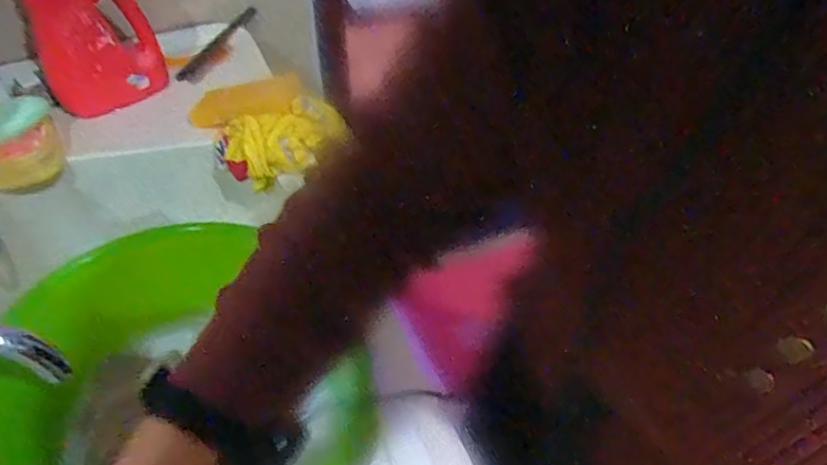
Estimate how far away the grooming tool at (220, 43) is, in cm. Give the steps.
Edges: (253, 6), (180, 81)
Actual span across the view ≈ 15.5 cm
Apparent span = sqrt((253 - 180)^2 + (81 - 6)^2) = 105 px
Focal length ≈ 570 px
Distance from the camera = focal length * actual span / apparent span = 570 * 15.5 / 105 = 84.1 cm
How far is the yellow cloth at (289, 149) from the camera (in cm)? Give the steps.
Edges: (225, 166), (338, 113)
Actual span across the view ≈ 15.8 cm
Apparent span = sqrt((338 - 225)^2 + (166 - 113)^2) = 125 px
Distance from the camera = focal length * actual span / apparent span = 570 * 15.8 / 125 = 72.0 cm
